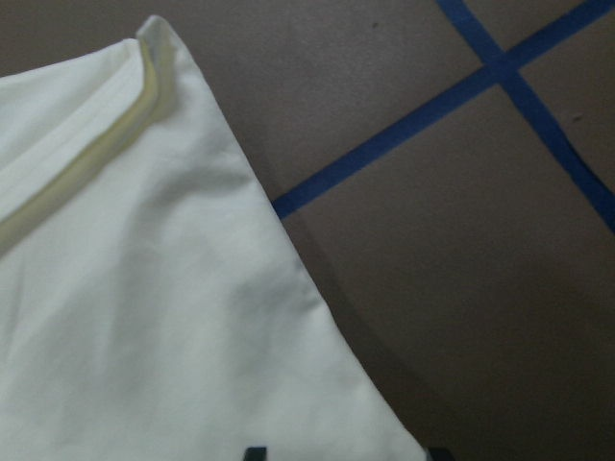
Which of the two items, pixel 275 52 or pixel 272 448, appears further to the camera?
pixel 275 52

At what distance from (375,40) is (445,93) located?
4.3 cm

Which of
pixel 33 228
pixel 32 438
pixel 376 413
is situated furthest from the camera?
pixel 33 228

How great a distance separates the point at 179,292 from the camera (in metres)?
0.20

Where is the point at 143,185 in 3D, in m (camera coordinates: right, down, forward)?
(-0.078, -0.020, 0.210)

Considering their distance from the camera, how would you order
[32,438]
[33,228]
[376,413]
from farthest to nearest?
[33,228] → [32,438] → [376,413]

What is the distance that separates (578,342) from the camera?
177 millimetres

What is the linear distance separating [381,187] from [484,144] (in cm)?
4.9

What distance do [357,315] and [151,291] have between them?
0.308 ft

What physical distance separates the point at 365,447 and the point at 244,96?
0.548ft

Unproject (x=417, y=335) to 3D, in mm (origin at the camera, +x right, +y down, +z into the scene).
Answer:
(46, 45, 188)

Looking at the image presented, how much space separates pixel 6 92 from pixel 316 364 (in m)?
0.22

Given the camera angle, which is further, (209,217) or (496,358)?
(209,217)

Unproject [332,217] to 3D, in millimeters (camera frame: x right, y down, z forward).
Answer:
(11, -5, 202)

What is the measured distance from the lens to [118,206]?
0.21 m

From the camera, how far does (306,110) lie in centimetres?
21.2

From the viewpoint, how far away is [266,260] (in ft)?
0.63

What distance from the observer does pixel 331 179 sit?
0.20 metres

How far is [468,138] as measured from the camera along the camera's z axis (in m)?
0.20

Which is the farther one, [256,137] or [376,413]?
[256,137]

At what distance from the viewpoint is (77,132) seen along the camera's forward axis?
22.5 centimetres

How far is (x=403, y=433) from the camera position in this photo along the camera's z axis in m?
0.17

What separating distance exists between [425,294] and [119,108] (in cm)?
16.8
